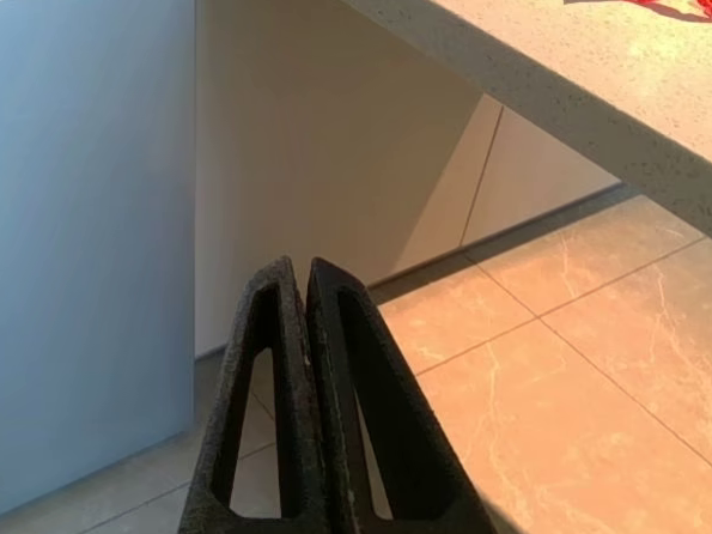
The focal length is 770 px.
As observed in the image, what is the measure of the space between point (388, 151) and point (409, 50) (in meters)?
0.17

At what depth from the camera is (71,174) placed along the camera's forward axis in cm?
83.4

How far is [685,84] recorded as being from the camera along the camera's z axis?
555mm

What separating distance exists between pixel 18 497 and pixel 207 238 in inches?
19.29

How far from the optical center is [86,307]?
3.169 feet

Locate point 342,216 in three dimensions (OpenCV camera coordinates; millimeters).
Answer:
(-30, -85, 1329)

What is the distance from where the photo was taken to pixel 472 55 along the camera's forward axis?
595 millimetres

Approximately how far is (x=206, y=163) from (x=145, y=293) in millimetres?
196

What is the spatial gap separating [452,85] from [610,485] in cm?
72.6

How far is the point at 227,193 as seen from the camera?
1.11 meters

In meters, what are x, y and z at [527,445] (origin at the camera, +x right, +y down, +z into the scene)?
(0.293, 0.317, 1.422)

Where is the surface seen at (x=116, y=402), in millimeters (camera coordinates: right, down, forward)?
(-362, 204, 1123)

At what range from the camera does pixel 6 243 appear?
2.716ft

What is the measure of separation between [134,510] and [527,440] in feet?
2.30

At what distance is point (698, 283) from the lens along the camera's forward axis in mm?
1830

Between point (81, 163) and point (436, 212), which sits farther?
point (436, 212)

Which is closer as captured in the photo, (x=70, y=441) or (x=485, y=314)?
(x=70, y=441)

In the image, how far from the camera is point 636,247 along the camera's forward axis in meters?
1.89

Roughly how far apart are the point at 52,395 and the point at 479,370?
2.721ft

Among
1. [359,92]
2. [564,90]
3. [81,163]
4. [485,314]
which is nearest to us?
[564,90]

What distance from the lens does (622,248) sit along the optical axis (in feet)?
6.17

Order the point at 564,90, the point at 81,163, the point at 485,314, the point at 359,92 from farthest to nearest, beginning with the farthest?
the point at 485,314, the point at 359,92, the point at 81,163, the point at 564,90

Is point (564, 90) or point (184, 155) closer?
point (564, 90)
